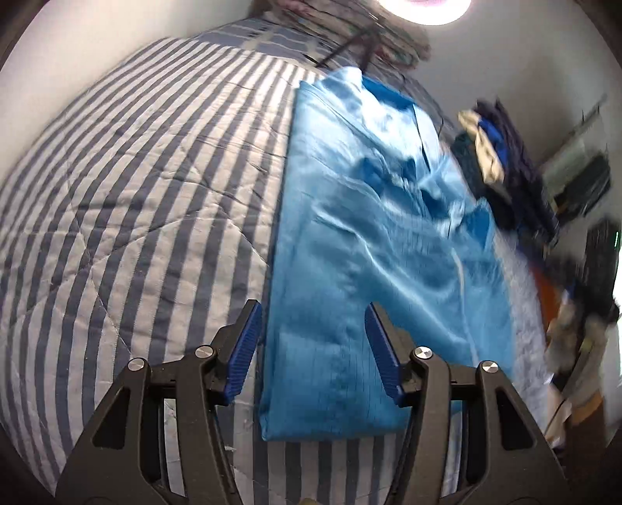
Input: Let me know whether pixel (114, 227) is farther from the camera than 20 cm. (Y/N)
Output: N.
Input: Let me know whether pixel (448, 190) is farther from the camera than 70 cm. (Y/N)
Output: N.
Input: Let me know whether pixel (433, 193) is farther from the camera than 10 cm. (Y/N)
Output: Y.
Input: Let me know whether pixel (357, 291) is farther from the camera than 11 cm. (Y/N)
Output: Y.
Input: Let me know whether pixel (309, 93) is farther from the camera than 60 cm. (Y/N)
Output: N.
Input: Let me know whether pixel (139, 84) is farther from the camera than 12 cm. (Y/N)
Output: Y.
